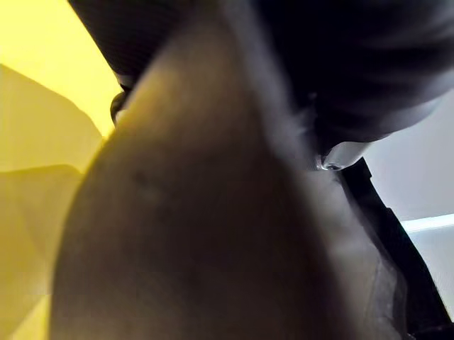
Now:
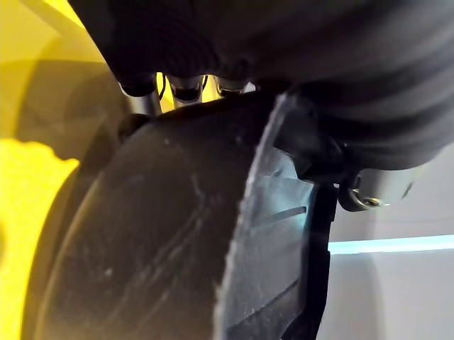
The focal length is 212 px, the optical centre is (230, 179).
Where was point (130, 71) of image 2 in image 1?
on the gripper
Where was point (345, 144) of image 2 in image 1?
on the gripper
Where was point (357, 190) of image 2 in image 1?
on the gripper
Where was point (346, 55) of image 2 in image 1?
on the gripper
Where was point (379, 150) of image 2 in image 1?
on the gripper
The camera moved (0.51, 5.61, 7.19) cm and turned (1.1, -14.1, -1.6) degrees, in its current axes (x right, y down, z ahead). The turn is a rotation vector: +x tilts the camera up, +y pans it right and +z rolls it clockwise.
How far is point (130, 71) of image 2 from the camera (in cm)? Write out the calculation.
In image 1: it moves with the camera, so can't triangulate
Estimated depth ≈ 7.3 cm
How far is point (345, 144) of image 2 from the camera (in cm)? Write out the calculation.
In image 1: it moves with the camera, so can't triangulate
Estimated depth ≈ 7.6 cm
